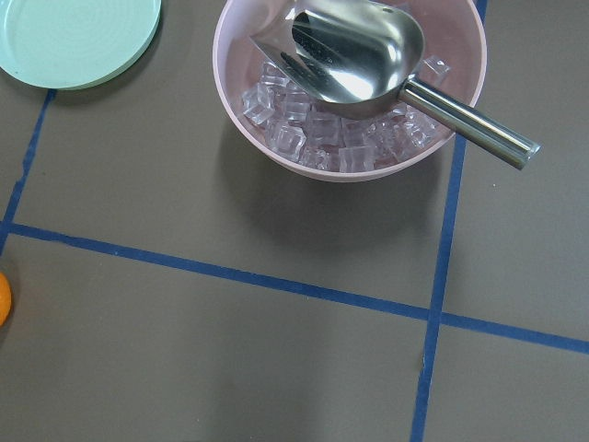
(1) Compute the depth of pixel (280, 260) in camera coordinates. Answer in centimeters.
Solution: 37.8 centimeters
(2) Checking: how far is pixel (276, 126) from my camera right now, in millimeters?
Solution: 352 millimeters
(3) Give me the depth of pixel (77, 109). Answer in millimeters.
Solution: 419 millimeters
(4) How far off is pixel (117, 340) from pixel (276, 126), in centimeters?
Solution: 23.1 centimeters
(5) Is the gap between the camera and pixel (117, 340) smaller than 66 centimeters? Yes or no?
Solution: yes
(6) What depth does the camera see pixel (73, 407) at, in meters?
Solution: 0.362 meters
